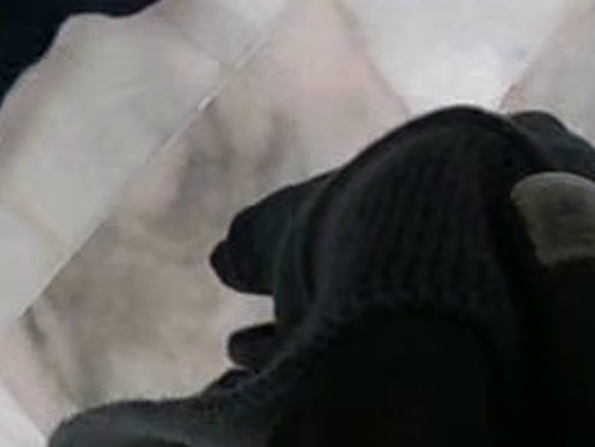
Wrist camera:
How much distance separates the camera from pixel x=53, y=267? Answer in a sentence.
I'd estimate 63.2 centimeters.
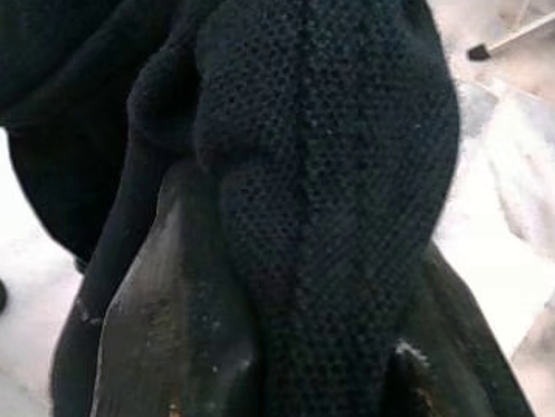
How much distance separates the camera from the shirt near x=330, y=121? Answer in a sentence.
I'd estimate 5.7 centimeters.
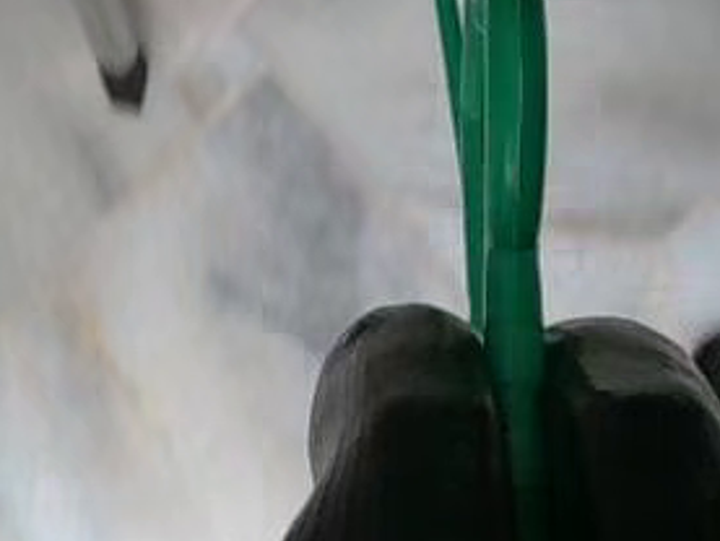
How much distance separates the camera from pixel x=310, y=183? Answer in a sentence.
I'd estimate 62.1 centimeters.
